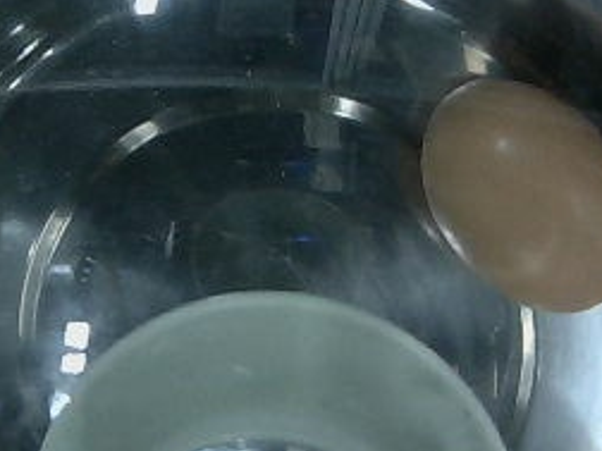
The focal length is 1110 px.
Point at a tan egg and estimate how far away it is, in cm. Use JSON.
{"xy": [529, 187], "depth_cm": 25.0}
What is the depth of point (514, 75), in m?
0.25
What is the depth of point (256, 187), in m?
0.29
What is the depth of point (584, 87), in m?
0.24
